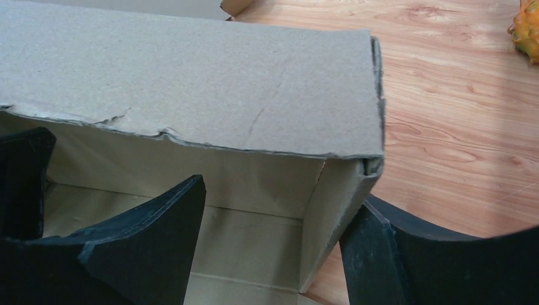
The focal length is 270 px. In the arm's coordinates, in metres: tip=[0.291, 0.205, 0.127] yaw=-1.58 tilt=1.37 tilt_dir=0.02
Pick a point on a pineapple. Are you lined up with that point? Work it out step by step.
Pineapple: at (522, 30)
Where the gripper would land, going straight down: (255, 183)
Gap right in the picture ~ 0.246 m
Gap up in the picture ~ 0.175 m
Picture right, in the arm's axes = (cos(yaw), sin(yaw)) = (cos(-1.58), sin(-1.58)) = (-0.009, -1.000)
Picture up, in the arm's axes = (-sin(yaw), cos(yaw)) = (1.000, -0.009)
Move = gap right * picture right + gap up * picture up = 0.246 * (-0.009, -1.000) + 0.175 * (1.000, -0.009) = (0.173, -0.248) m
Goal = tip + move = (0.291, 0.205) + (0.173, -0.248) = (0.464, -0.043) m
Distance to move = sqrt(0.173**2 + (-0.248)**2) = 0.302 m
Lined up (within 0.02 m)? 0.302 >= 0.02, so no
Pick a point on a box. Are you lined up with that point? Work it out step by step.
Box: at (171, 98)
Where the gripper would land, going straight down: (255, 183)
Gap right in the picture ~ -0.011 m
Gap up in the picture ~ -0.001 m
Picture right, in the arm's axes = (cos(yaw), sin(yaw)) = (cos(-1.58), sin(-1.58)) = (-0.009, -1.000)
Picture up, in the arm's axes = (-sin(yaw), cos(yaw)) = (1.000, -0.009)
Move = gap right * picture right + gap up * picture up = -0.011 * (-0.009, -1.000) + (-0.001) * (1.000, -0.009) = (-0.001, 0.011) m
Goal = tip + move = (0.291, 0.205) + (-0.001, 0.011) = (0.290, 0.216) m
Distance to move = sqrt((-0.001)**2 + 0.011**2) = 0.011 m
Lined up (within 0.02 m)? 0.011 < 0.02, so yes
